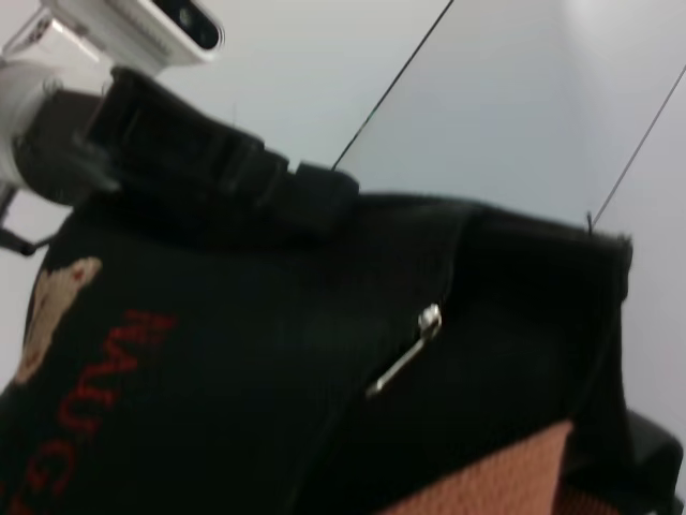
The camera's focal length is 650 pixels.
> Compare the depth of pixel x=21, y=147 and pixel x=398, y=100. Which is farther?
pixel x=398, y=100
> What depth would a depth sensor at the camera report for pixel x=578, y=46 in cm? Leave out the unit.
77.8
> What depth would a depth sensor at the camera report for pixel x=512, y=138 in cm? Leave out the unit.
75.9
> From this vantage point, how far off is pixel x=593, y=210 in cm? Leave out the unit.
67.8
> How far is pixel x=512, y=138 away from pixel x=593, y=210 in cm? Leave out the unit.
13.6
> Camera distance of pixel x=336, y=42 in cm? Leave out the unit.
84.0
